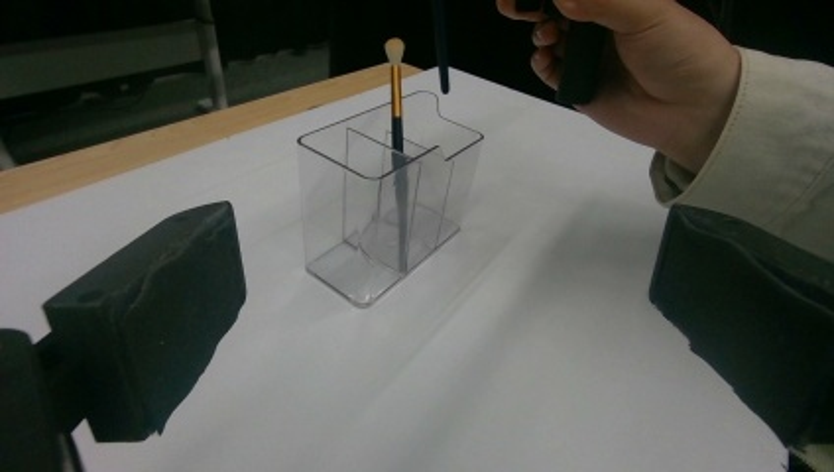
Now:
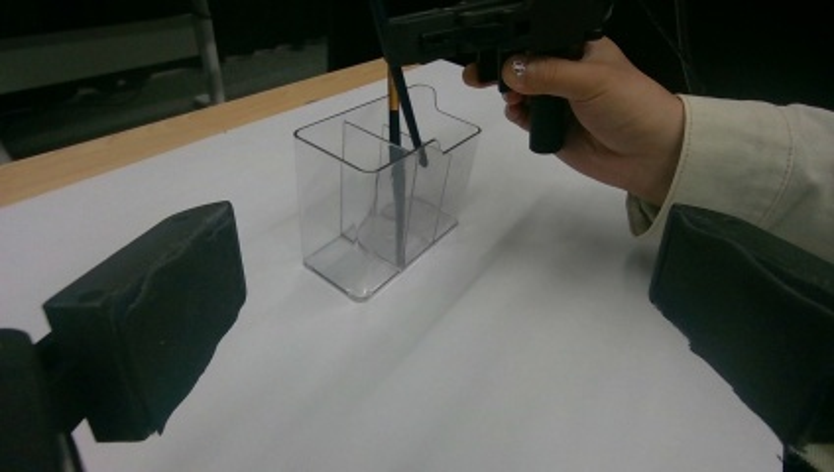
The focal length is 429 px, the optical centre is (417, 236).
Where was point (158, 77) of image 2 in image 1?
[161, 82]
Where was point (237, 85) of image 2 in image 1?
[239, 90]
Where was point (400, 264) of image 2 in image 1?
[402, 270]
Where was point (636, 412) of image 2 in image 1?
[639, 419]
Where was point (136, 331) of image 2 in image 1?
on the gripper
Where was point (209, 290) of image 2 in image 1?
on the gripper
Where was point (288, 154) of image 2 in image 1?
[291, 160]
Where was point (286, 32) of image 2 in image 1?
[288, 37]
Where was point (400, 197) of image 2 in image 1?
[403, 203]
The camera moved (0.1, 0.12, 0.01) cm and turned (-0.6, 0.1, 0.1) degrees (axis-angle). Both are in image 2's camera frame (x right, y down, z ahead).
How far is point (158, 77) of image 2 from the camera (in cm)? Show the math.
Same point in image 1: (161, 82)
Lens distortion: small
With the camera's turn undone = (161, 82) rotated by (0.6, -0.1, -0.1) degrees = (159, 77)
Parallax in x = 159 − 158 = 1 px, too small to triangulate
Estimated depth ≈ 207.4 cm
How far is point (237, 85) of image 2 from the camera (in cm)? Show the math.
Same point in image 1: (239, 90)
Lens distortion: small
With the camera's turn undone = (239, 90) rotated by (0.6, -0.1, -0.1) degrees = (237, 85)
Parallax in x = 237 − 237 = 0 px, too small to triangulate
Estimated depth ≈ 214.4 cm
